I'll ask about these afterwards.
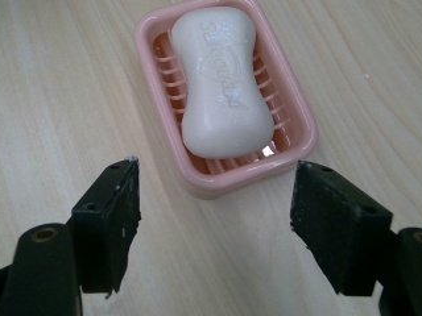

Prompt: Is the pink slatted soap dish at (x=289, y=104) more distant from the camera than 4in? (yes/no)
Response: Yes.

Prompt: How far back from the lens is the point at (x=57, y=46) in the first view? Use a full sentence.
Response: From where the picture was taken, the point at (x=57, y=46) in the first view is about 8.1in away.

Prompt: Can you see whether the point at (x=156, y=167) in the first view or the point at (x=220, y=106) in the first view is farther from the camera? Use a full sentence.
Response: Of the point at (x=156, y=167) in the first view and the point at (x=220, y=106) in the first view, the one sitting further away is the point at (x=156, y=167) in the first view.

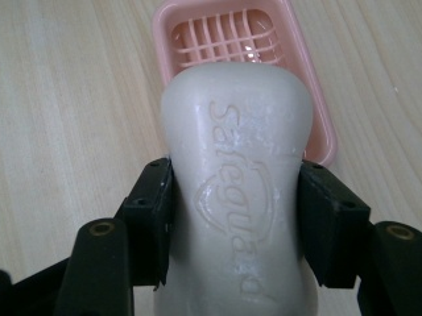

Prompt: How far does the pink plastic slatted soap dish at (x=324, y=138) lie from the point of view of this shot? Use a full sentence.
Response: From the lens, the pink plastic slatted soap dish at (x=324, y=138) is about 6.1in away.

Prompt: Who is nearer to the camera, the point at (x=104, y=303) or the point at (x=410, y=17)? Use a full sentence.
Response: Between the point at (x=104, y=303) and the point at (x=410, y=17), the one more in the foreground is the point at (x=104, y=303).

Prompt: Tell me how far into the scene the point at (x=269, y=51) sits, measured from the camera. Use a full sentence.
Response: The distance between the lens and the point at (x=269, y=51) is 7.2in.

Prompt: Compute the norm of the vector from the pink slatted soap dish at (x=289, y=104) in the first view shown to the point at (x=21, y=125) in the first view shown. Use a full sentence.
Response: The distance of the pink slatted soap dish at (x=289, y=104) in the first view shown from the point at (x=21, y=125) in the first view shown is about 7.1in.

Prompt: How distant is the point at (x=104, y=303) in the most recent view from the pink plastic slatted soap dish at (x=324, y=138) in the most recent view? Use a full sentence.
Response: The distance from the pink plastic slatted soap dish at (x=324, y=138) in the most recent view to the point at (x=104, y=303) in the most recent view is 5.5in.

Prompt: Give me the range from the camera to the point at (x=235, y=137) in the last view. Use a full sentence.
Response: The distance from the camera to the point at (x=235, y=137) in the last view is 2.7in.

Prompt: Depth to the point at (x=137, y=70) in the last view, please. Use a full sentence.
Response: Relative to the camera, the point at (x=137, y=70) in the last view sits at a depth of 7.6in.

